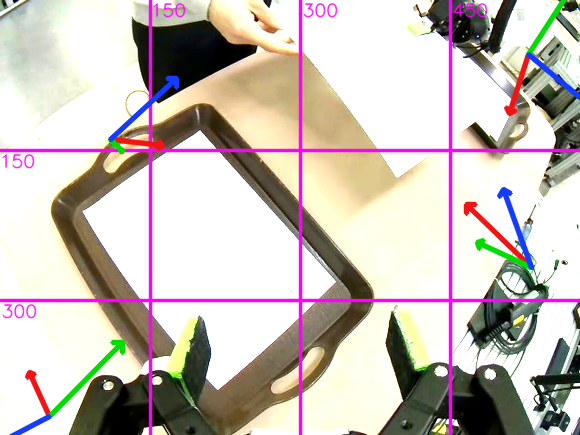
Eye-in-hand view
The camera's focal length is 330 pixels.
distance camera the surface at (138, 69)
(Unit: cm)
That's 148.6 centimeters.
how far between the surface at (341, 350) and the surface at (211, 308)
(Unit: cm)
It comes to 18.2 centimeters.
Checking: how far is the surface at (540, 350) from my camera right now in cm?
Approximately 64.0 centimeters.
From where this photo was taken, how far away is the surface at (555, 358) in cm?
Close to 62.8 centimeters.
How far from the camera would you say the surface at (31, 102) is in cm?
It's roughly 130.1 centimeters from the lens.
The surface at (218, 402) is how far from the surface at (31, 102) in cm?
Straight line: 185.0 centimeters.
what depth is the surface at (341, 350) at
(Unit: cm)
The depth is 41.6 centimeters.
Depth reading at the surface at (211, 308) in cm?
Close to 39.4 centimeters.
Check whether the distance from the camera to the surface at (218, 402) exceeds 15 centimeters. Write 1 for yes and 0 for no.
1
